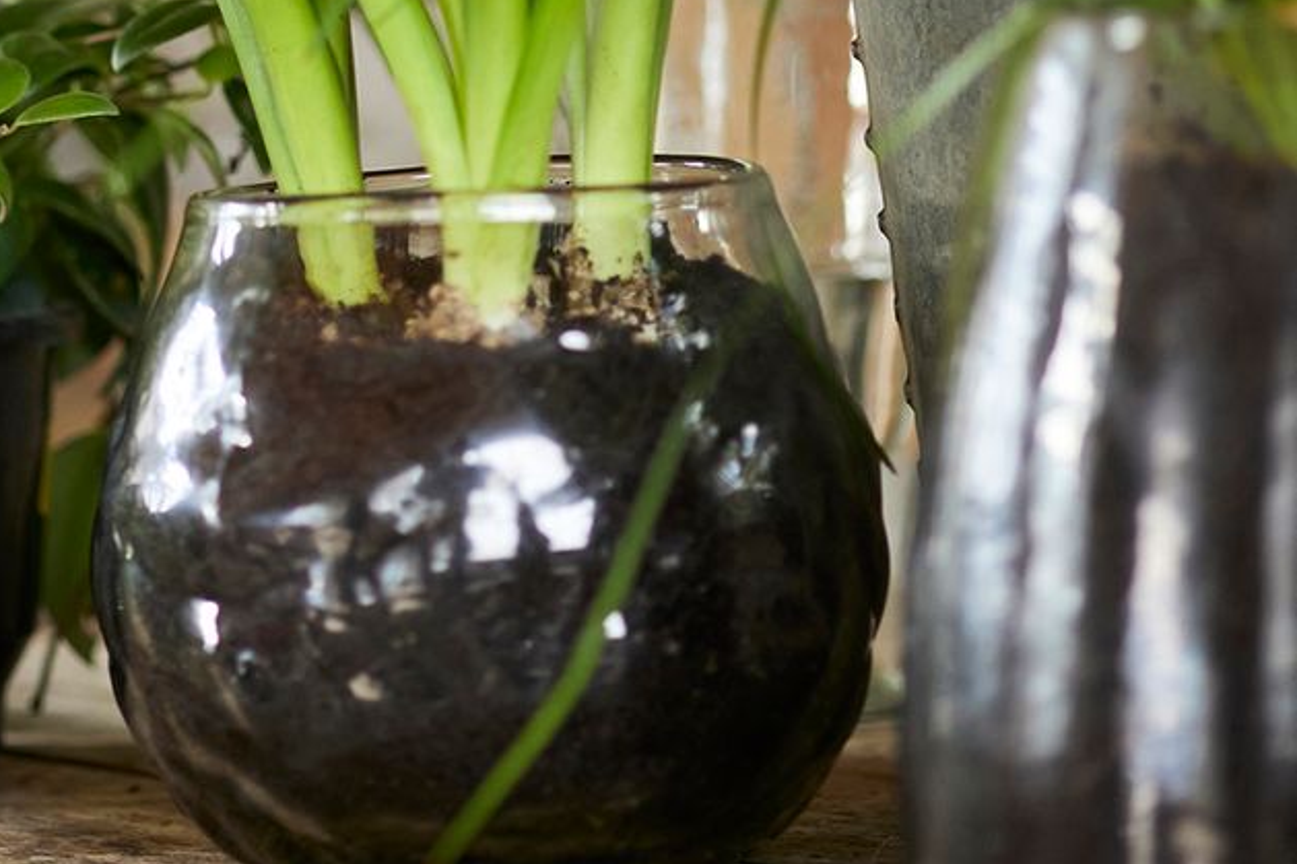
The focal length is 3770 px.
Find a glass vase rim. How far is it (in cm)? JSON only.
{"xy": [479, 201], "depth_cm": 77.2}
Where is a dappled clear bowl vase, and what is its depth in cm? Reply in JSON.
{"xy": [491, 537], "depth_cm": 75.6}
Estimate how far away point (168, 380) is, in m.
0.801
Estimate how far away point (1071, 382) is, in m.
0.679
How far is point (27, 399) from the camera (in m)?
0.994
